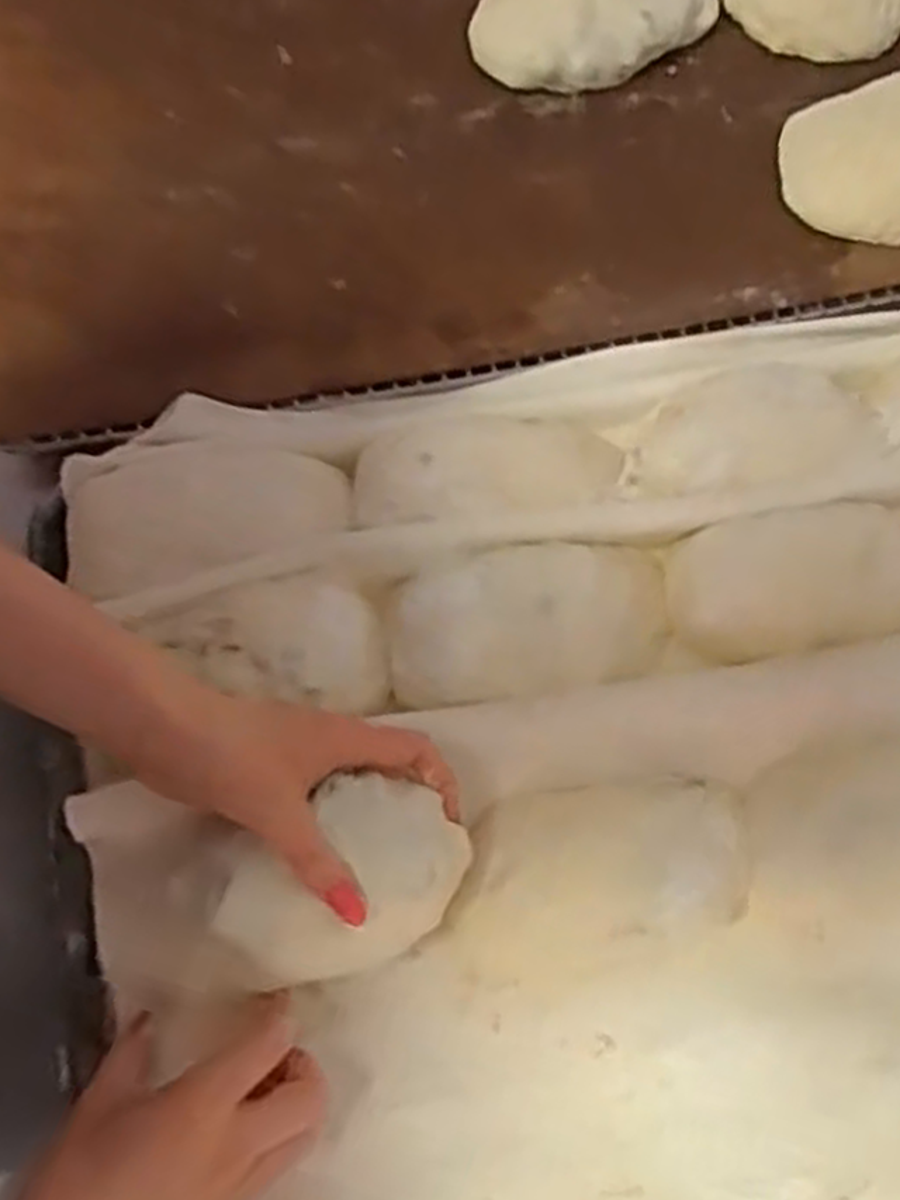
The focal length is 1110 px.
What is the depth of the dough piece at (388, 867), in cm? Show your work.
Edges: (231, 957), (446, 813)
Physical span: about 10.8 cm
Apparent span = sqrt((446 - 231)^2 + (957 - 813)^2) = 259 px
Depth = focal length * physical span / apparent span = 1110 * 10.8 / 259 = 46.3 cm
